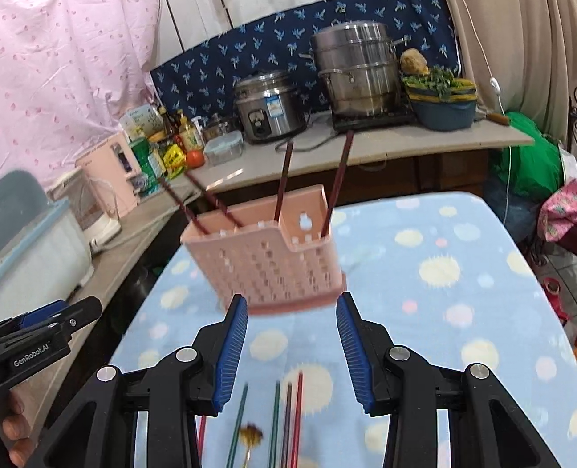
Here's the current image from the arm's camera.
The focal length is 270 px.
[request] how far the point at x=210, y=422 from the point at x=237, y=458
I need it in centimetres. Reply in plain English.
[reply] It comes to 5.9 centimetres.
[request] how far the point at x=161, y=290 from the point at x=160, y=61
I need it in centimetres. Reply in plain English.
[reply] It comes to 128.2 centimetres.
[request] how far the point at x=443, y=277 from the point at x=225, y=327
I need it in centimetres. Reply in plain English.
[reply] It comes to 33.8 centimetres.
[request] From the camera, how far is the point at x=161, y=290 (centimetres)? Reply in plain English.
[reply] Depth: 50.8 centimetres.
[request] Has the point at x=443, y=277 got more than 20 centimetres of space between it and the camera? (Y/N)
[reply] Y
